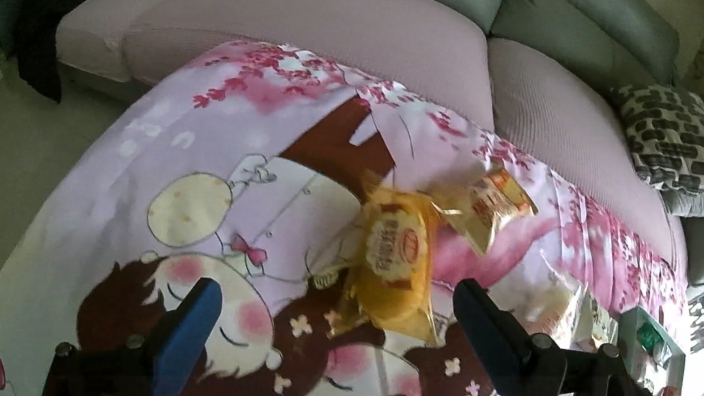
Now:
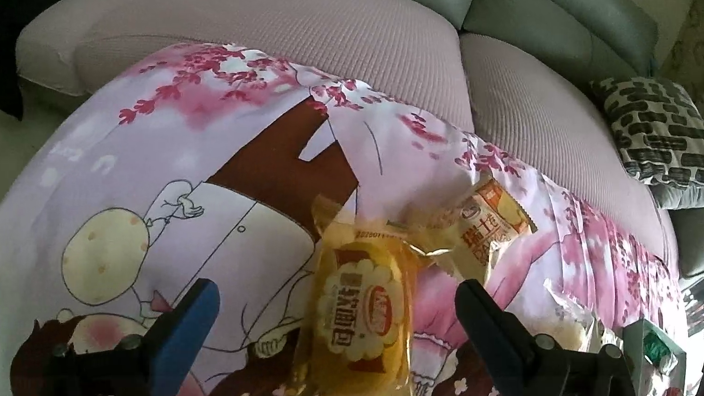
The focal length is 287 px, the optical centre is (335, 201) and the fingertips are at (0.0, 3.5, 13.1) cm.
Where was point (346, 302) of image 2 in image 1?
[386, 239]
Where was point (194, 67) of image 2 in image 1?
[256, 64]
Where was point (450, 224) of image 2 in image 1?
[463, 197]
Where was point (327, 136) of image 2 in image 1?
[370, 127]
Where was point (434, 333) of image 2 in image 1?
[449, 282]
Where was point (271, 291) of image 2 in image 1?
[328, 239]
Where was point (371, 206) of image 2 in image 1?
[404, 182]
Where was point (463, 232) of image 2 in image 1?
[473, 203]
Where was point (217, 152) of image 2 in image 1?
[284, 134]
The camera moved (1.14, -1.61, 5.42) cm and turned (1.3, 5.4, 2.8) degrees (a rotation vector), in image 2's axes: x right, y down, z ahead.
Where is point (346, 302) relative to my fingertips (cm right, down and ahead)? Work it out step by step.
In image 1: (386, 239)
Lens distortion: small
Without the rotation = (386, 239) rotated by (-1.3, -5.4, -2.8) degrees = (361, 243)
Shift in y = 243 - 302 = -59 px
Pixels from centre = 243 - 201 = 42 px
Depth = (focal length * move down - pixels from centre * move ahead) / shift = (287 * (-1.61) - 42 * 5.42) / (-59) = (-462.07 - 227.64) / (-59) = -689.71 / (-59) = 11.7 cm
Right of the camera ≈ 0.5 cm
Down from the camera ≈ 4.3 cm
Offset = (right, down, depth) - fingertips = (0.5, 4.3, 11.7) - (0.0, 3.5, 13.1) = (0.5, 0.8, -1.4) cm
Would the fingertips close on that exact spot? yes
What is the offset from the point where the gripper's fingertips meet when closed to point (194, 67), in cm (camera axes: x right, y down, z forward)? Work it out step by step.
In image 1: (256, 64)
Lens distortion: too large to triangulate
Depth ≈ 23.4 cm
Right of the camera ≈ -13.8 cm
Down from the camera ≈ -13.0 cm
Offset = (right, down, depth) - fingertips = (-13.8, -13.0, 23.4) - (0.0, 3.5, 13.1) = (-13.8, -16.5, 10.3) cm
Would the fingertips close on that exact spot? no
